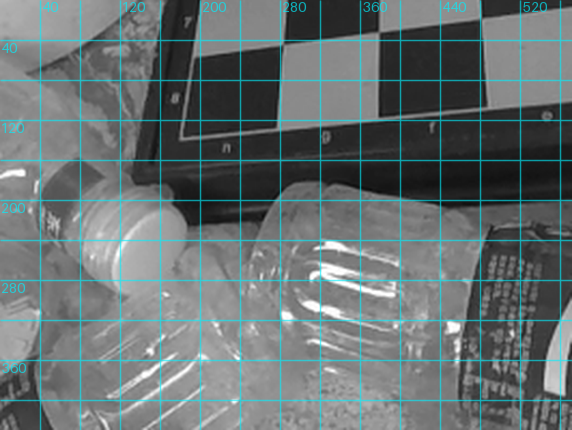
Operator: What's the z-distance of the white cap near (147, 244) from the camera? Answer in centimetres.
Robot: Around 32.1 cm.
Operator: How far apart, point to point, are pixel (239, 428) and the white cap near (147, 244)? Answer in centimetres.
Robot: Around 7.8 cm.
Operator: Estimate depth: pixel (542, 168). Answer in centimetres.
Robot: Around 30.2 cm.
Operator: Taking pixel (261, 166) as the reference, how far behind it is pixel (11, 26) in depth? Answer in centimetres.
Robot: Around 7.4 cm.
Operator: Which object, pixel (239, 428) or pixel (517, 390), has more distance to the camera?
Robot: Pixel (239, 428).
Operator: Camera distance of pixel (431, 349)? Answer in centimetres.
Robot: Around 25.3 cm.
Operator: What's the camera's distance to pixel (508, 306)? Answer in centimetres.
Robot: Around 24.3 cm.
